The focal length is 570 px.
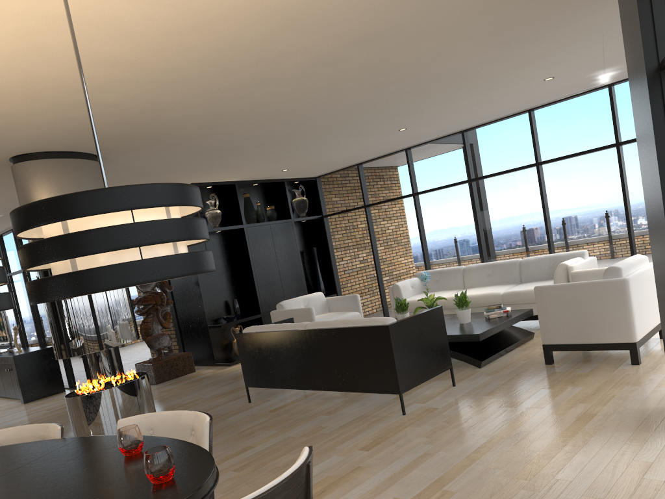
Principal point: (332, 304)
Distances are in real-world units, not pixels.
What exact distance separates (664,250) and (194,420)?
2.71 m

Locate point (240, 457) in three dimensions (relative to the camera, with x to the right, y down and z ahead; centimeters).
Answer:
(-70, 116, 437)

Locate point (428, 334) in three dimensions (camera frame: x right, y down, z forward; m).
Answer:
(0.83, 0.26, 4.96)

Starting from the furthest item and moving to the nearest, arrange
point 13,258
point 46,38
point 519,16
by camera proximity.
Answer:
point 13,258 → point 519,16 → point 46,38

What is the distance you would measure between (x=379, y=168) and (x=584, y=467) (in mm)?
6870

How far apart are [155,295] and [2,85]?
203 inches

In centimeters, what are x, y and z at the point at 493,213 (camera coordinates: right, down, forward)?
(227, -128, 808)

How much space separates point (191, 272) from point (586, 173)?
6773mm

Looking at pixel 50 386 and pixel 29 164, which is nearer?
pixel 29 164

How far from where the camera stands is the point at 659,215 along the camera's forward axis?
10.6 ft

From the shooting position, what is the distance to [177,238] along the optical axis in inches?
62.1

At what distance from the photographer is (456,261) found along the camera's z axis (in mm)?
8620

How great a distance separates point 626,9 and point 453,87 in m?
2.30

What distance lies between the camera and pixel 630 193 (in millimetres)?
6862

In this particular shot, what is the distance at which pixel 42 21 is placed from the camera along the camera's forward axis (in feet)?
8.98

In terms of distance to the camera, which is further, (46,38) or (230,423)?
(230,423)

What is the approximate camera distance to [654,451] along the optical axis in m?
3.17

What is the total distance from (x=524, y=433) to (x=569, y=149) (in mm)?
4772

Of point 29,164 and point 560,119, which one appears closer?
point 29,164

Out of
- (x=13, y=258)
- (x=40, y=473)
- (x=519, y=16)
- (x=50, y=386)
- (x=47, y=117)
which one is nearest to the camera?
(x=40, y=473)

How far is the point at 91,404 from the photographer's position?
5.26 m

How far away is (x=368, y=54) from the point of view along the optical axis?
13.4 feet

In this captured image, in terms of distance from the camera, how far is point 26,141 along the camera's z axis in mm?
4665
